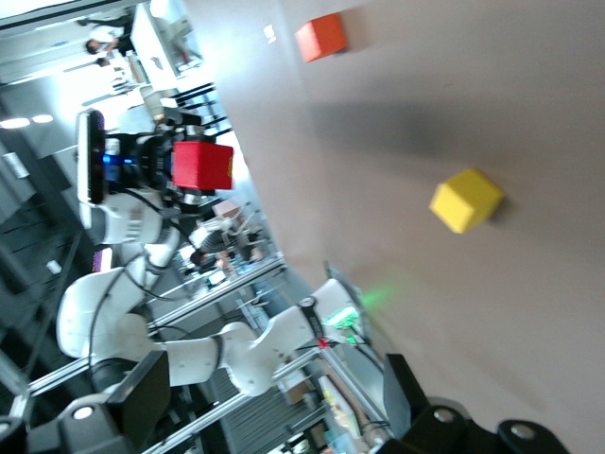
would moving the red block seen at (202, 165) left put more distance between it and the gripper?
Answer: yes
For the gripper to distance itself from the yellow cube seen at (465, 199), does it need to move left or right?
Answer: left
